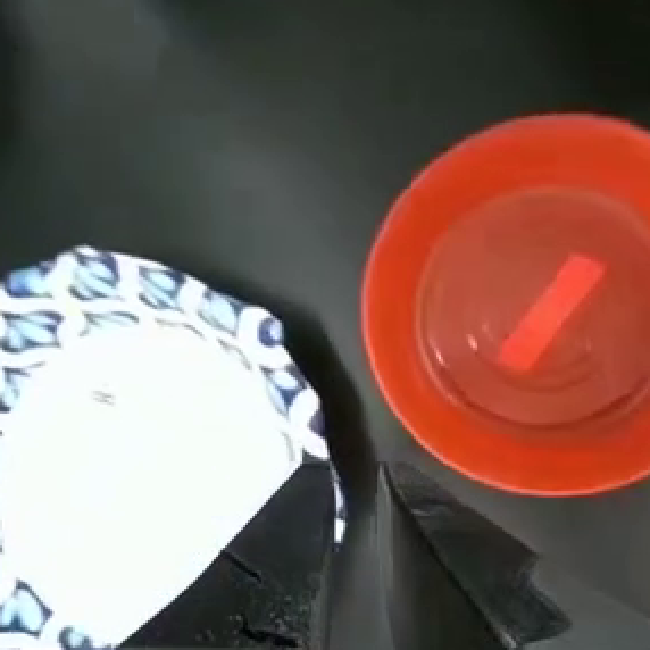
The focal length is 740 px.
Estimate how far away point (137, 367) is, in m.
0.31
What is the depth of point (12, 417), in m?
0.31
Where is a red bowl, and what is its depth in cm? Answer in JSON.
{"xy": [557, 303], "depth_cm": 26.5}
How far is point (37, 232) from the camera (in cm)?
32.7
